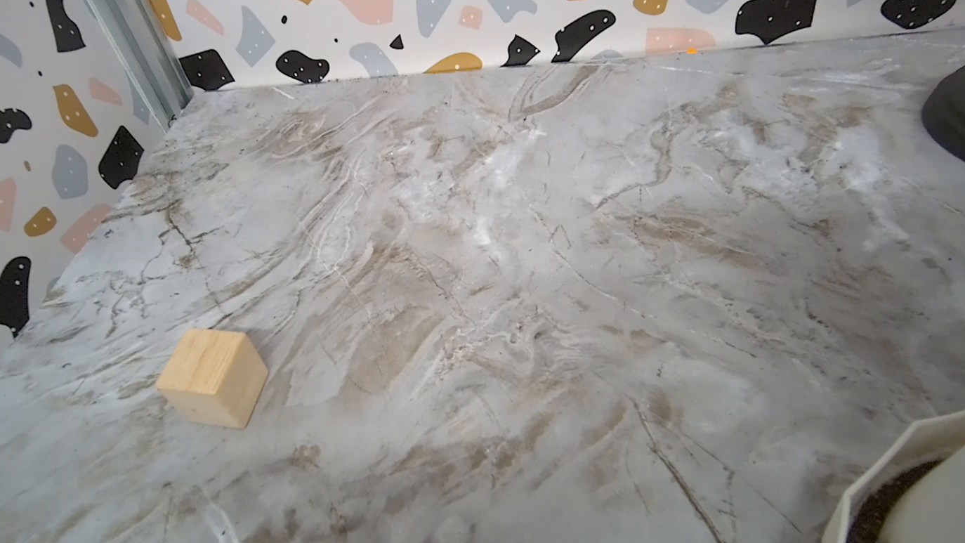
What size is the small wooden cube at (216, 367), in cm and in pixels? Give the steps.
Physical size ~ 4.1 cm
Opposite edges: (194, 421), (231, 332)
Size in the image = sqrt((231 - 194)**2 + (421 - 332)**2) = 96 px
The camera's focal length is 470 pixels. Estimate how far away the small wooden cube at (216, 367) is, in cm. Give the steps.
Depth = focal length * physical size / size in the image = 470 * 4.1 / 96 = 20.1 cm
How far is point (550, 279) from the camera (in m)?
0.243
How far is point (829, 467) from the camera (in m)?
0.172
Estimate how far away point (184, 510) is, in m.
0.193
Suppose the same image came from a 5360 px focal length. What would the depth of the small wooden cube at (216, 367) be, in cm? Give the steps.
Depth = focal length * physical size / size in the image = 5360 * 4.1 / 96 = 228.9 cm
